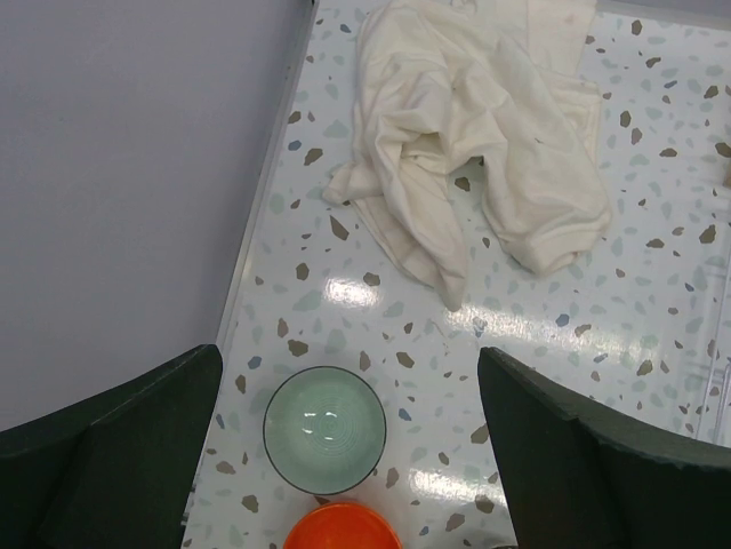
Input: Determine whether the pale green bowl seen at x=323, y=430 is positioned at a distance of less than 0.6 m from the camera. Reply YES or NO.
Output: YES
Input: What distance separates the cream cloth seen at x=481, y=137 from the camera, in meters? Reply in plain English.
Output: The distance between the lens and the cream cloth seen at x=481, y=137 is 0.476 m.
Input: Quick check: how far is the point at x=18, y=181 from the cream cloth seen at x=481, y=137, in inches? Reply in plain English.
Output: The direct distance between the point at x=18, y=181 and the cream cloth seen at x=481, y=137 works out to 15.8 in.
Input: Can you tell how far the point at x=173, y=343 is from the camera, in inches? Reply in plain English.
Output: The camera sees the point at x=173, y=343 at a depth of 16.9 in.
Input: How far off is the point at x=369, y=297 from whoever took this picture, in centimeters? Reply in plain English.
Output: In camera coordinates, the point at x=369, y=297 has a depth of 48.0 cm.
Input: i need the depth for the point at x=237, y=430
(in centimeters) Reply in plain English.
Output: Relative to the camera, the point at x=237, y=430 sits at a depth of 46.1 cm.
